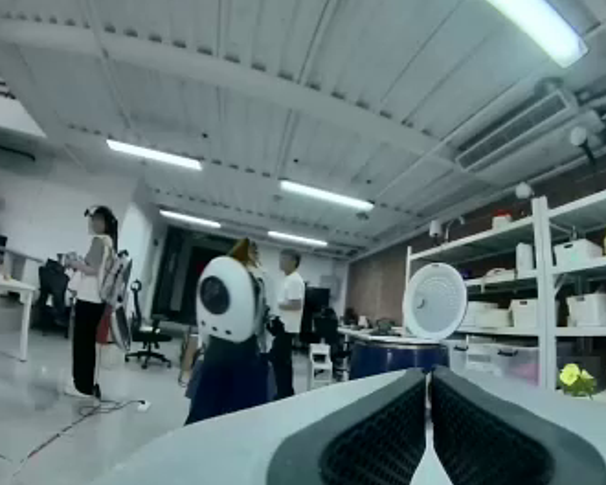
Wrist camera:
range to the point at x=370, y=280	5.87 m
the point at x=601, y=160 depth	1.35 m
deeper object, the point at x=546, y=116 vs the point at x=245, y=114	the point at x=245, y=114
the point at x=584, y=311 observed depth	1.08 m
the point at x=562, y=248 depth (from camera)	1.25 m
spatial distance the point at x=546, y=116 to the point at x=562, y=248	1.04 m
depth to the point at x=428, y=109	2.13 m
